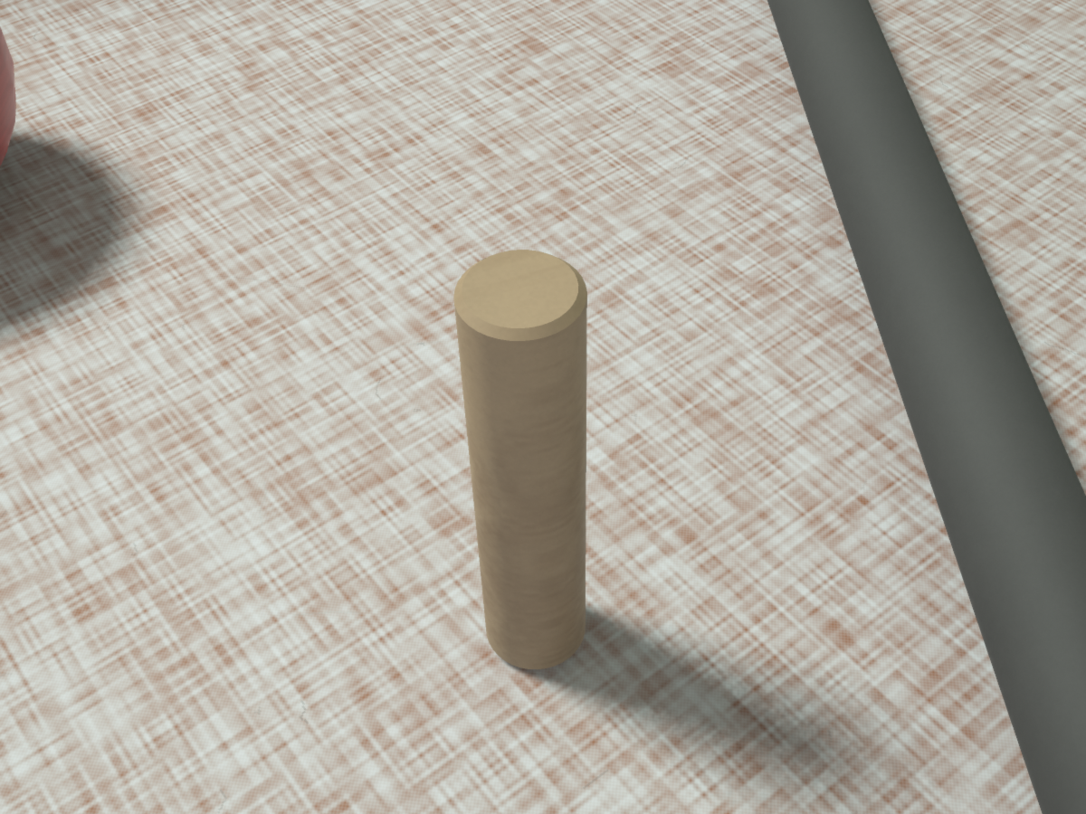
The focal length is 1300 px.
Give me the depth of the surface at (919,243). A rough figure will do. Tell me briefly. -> About 0.27 m from the camera.
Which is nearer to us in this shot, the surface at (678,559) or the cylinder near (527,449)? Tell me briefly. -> The cylinder near (527,449) is the nearer one.
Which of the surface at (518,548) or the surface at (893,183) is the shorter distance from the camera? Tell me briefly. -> The surface at (518,548) is nearer.
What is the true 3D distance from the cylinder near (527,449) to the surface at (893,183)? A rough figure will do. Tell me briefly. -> approx 0.14 m
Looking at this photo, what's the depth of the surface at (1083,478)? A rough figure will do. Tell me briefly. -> It's about 0.26 m away.
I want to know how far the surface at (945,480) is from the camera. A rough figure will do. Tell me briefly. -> I'd estimate 0.24 m.
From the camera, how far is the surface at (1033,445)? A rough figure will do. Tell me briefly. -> 0.23 m, roughly.
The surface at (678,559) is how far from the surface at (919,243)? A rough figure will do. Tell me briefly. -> I'd say 0.09 m.
